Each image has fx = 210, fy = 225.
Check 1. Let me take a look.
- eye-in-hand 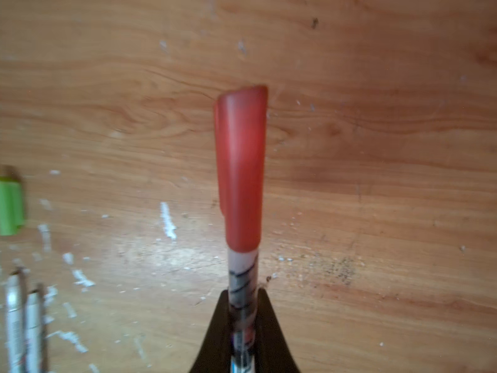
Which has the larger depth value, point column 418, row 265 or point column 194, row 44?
point column 418, row 265
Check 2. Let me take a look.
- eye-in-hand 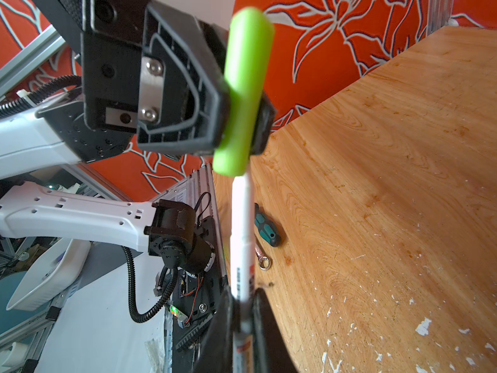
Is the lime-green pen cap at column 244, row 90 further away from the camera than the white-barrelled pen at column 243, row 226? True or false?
False
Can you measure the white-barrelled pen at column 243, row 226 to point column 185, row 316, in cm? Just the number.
36.2
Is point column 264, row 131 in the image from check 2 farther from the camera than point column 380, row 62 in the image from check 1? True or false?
False
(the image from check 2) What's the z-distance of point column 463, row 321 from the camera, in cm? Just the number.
23.2
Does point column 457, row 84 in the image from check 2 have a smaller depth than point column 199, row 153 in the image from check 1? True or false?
False
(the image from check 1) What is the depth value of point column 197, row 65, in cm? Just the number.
13.5
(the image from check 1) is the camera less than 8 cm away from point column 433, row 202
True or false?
False
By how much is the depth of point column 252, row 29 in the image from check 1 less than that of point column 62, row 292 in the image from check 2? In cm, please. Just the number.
47.2
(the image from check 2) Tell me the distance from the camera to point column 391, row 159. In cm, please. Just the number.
38.3
